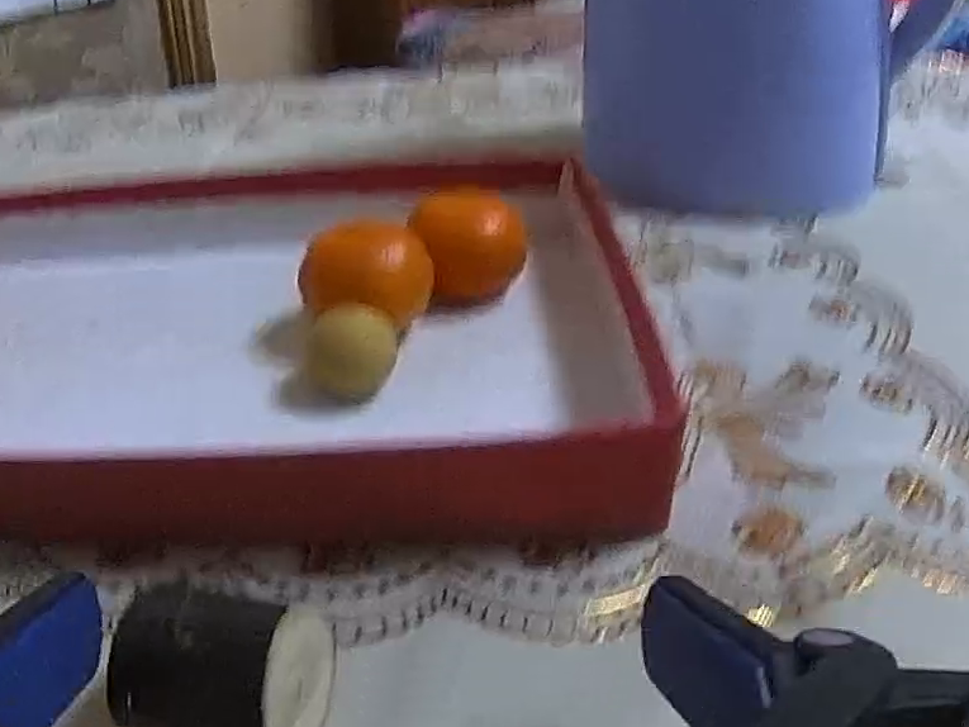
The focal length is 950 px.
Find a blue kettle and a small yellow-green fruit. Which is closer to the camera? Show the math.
Blue kettle: pixel (746, 52), depth ≈ 36.9 cm
Small yellow-green fruit: pixel (351, 345), depth ≈ 27.5 cm
Compare the depths: 27.5 < 36.9
Closer to the camera: small yellow-green fruit
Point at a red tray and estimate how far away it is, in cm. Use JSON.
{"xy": [127, 395], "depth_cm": 30.0}
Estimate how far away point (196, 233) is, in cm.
39.1
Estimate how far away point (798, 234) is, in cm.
37.5
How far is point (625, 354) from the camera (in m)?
0.274
